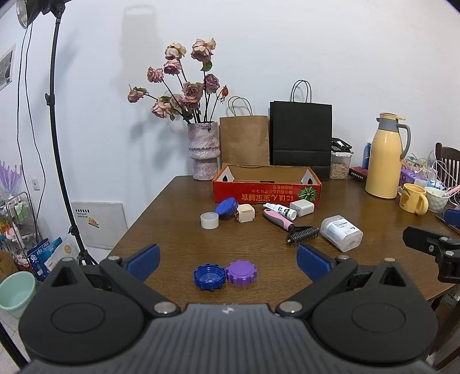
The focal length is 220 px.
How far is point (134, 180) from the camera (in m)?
1.015
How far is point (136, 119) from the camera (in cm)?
90.7
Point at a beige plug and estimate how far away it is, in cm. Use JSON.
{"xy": [245, 213], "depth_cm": 52.9}
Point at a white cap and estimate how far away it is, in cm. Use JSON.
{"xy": [209, 220], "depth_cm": 50.2}
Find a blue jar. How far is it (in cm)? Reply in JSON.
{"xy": [228, 208], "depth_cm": 53.2}
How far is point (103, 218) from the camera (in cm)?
109.4
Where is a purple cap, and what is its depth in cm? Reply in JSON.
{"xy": [241, 272], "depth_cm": 33.8}
